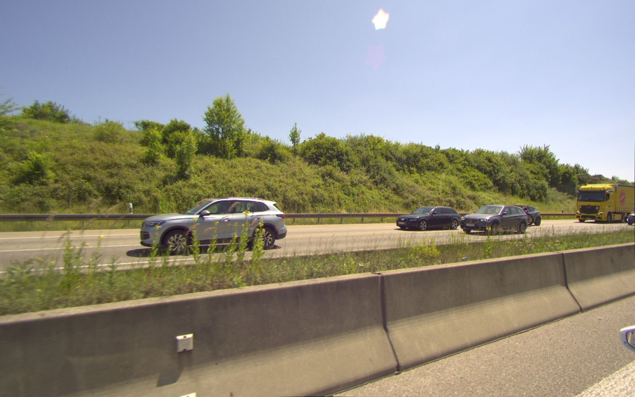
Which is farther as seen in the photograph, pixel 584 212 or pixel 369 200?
pixel 584 212

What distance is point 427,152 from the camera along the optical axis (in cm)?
4561

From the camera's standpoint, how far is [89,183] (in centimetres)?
2056

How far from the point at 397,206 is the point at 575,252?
27.5m

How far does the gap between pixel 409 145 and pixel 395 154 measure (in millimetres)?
3071

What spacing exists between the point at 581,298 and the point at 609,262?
1527 millimetres

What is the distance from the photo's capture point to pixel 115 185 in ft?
69.1

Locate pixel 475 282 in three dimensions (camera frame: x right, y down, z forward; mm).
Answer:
(1817, 912, 3808)

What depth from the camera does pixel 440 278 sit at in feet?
11.5

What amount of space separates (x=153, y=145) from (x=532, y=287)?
26225mm

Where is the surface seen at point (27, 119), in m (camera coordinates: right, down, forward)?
(-23.20, -6.20, 25.81)

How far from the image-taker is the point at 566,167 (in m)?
58.3

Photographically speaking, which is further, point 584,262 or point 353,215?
point 353,215

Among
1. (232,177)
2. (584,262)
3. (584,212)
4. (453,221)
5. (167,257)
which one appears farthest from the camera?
(584,212)

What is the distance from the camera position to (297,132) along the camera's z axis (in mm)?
36585

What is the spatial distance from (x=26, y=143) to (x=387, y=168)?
30653 mm

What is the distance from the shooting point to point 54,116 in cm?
2798

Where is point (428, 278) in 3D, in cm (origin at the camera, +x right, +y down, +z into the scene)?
(114, 78, 343)

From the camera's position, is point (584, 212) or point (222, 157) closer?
point (222, 157)

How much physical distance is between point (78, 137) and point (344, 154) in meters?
24.0

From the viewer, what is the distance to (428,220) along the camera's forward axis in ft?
64.2

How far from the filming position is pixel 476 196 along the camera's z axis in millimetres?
39574

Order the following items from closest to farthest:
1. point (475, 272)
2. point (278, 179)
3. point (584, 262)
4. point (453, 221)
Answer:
point (475, 272), point (584, 262), point (453, 221), point (278, 179)
